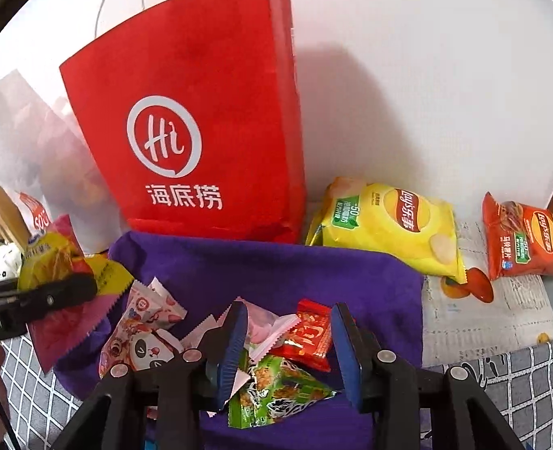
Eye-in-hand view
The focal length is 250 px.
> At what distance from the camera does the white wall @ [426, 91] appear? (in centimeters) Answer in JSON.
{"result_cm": 22.4}
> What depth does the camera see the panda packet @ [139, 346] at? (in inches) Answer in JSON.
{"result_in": 6.4}
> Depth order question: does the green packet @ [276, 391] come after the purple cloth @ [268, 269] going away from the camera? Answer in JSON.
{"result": false}
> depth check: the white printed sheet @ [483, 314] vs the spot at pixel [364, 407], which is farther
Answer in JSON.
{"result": "white printed sheet @ [483, 314]"}
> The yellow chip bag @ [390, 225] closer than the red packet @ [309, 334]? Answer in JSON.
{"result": false}
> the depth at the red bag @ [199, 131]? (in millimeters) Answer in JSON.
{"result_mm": 184}
